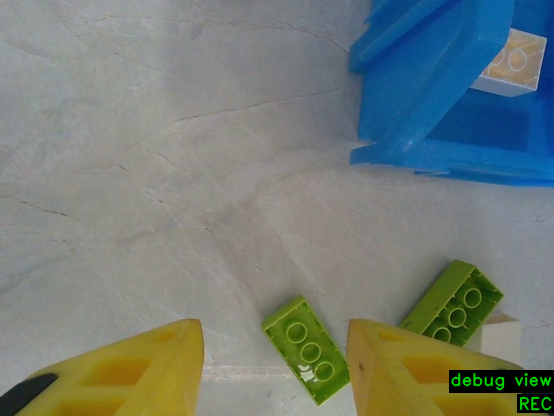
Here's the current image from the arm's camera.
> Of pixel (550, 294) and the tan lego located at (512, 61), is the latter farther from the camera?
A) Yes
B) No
B
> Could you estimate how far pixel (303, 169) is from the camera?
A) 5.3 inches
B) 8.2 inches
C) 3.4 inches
B
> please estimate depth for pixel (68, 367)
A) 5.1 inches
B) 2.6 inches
B
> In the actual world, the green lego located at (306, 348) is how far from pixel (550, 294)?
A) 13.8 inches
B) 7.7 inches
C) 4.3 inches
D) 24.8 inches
B
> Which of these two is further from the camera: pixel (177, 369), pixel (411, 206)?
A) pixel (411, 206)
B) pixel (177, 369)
A
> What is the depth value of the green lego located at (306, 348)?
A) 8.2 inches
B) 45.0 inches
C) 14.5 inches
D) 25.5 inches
A
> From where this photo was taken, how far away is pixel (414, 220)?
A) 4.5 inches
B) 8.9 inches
B
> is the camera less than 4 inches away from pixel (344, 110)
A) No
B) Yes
A
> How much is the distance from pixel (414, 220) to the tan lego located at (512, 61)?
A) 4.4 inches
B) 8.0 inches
A
